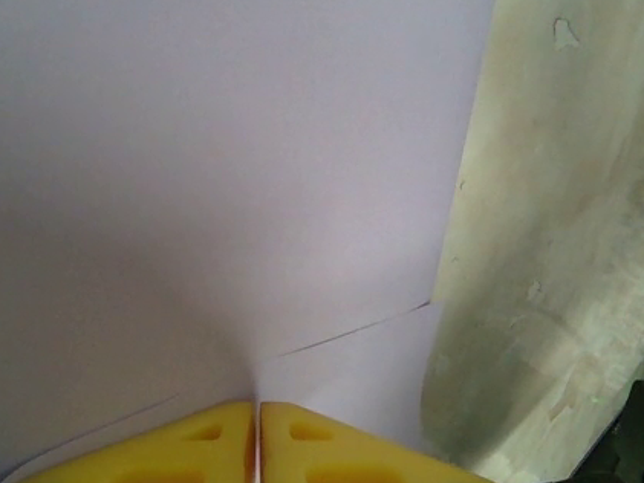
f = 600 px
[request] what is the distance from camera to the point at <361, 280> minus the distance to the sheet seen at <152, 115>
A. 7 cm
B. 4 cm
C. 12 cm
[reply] B. 4 cm
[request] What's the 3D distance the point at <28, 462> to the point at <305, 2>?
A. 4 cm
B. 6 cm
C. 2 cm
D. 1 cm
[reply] B. 6 cm
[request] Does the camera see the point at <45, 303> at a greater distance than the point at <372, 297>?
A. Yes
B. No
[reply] B. No
